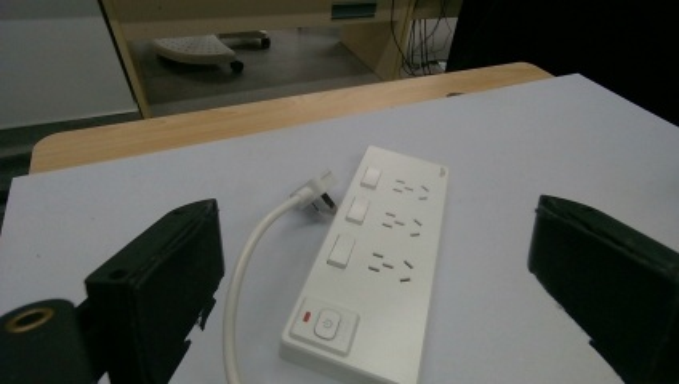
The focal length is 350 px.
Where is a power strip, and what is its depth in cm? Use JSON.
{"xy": [357, 324], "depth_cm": 22.0}
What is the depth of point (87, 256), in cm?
26.0
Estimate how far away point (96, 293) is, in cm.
5.9
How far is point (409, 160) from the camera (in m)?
0.34
